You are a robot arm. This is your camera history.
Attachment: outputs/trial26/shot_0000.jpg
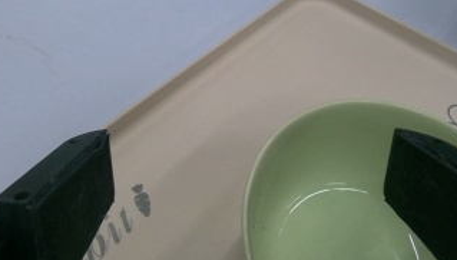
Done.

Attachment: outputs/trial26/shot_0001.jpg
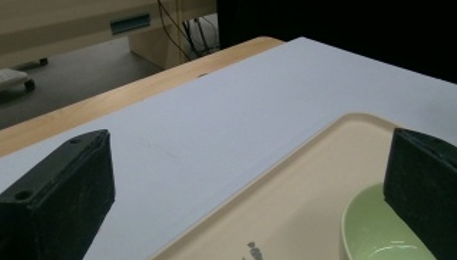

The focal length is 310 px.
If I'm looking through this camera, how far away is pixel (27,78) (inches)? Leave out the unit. 61
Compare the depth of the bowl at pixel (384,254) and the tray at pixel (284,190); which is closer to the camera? bowl
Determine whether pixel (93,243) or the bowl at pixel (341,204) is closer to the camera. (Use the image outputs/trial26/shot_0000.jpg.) pixel (93,243)
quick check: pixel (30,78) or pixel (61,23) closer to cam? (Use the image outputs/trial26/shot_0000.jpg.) pixel (30,78)
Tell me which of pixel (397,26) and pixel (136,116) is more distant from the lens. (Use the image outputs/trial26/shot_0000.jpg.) pixel (397,26)
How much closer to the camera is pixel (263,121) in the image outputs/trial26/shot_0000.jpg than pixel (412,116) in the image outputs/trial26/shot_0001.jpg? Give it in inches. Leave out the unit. 8
